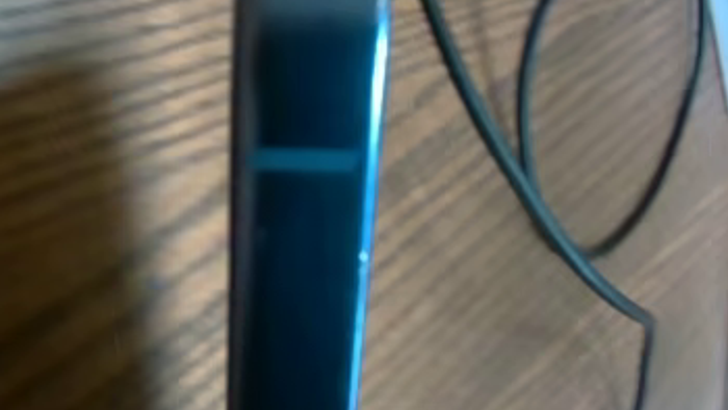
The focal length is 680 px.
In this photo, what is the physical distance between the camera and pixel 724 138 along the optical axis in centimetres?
42.6

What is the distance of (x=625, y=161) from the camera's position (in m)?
0.323

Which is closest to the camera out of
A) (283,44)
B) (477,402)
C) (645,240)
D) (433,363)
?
(283,44)

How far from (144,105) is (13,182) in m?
0.032

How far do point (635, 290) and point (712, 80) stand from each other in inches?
5.19

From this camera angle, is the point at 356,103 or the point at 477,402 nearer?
the point at 356,103

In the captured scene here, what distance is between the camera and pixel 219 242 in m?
0.153

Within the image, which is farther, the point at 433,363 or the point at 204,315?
the point at 433,363

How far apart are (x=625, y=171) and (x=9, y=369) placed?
0.913 feet

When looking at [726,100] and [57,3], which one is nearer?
[57,3]

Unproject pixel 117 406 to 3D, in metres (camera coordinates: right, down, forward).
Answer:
(-0.052, 0.042, 0.133)

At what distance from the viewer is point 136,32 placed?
5.29 inches

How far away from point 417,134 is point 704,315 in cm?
29.9

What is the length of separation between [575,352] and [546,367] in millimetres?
25

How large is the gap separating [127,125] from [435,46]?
0.353 ft

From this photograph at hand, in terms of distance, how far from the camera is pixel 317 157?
48 millimetres

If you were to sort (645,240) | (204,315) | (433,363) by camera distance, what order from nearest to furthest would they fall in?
(204,315) → (433,363) → (645,240)

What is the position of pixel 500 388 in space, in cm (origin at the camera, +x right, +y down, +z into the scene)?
(4.9, 6.8, 25.5)

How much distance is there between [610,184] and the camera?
0.314 metres

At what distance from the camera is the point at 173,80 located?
14.2cm

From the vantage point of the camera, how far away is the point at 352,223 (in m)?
0.049

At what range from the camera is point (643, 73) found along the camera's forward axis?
0.330 metres

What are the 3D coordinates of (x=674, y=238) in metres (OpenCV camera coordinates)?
(0.158, 0.019, 0.381)
